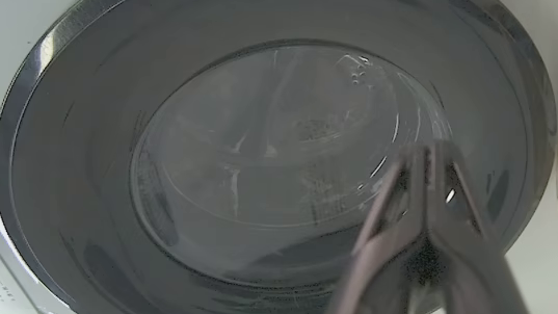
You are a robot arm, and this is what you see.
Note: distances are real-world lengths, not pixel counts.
Input: how far away is pixel x=254, y=297 from pixel x=150, y=101
Output: 260 mm
Input: how far away is pixel x=142, y=225 from pixel x=221, y=237
Output: 80 mm
Input: how far away is pixel x=517, y=111 from pixel x=90, y=213
Output: 364 mm
Input: For this image, determine the depth of pixel x=150, y=101.
Output: 431 mm
